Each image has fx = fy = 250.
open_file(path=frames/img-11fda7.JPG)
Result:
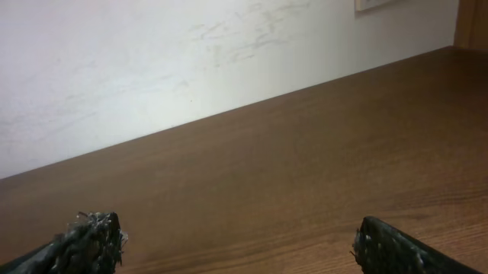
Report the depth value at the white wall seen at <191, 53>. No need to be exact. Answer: 56cm.
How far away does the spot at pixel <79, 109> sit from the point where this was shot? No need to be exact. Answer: 59cm.
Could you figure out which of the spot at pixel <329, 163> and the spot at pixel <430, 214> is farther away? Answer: The spot at pixel <329, 163>.
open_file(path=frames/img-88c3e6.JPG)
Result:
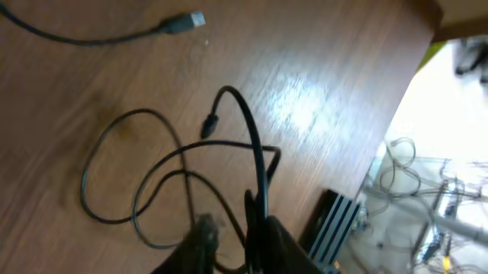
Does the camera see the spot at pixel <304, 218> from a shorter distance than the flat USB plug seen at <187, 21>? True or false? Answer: False.
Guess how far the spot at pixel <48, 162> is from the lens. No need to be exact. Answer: 23cm.
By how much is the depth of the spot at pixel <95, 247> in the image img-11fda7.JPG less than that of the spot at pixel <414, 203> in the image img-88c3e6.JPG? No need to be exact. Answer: 134cm.
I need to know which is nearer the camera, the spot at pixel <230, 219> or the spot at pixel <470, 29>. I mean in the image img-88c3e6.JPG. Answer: The spot at pixel <230, 219>.
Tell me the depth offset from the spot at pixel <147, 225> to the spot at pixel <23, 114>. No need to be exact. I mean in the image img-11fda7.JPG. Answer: 23cm.
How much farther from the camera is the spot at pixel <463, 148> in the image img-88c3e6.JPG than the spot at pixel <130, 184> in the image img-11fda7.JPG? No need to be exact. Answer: 117cm.
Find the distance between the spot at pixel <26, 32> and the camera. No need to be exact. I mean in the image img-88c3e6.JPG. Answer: 21cm.
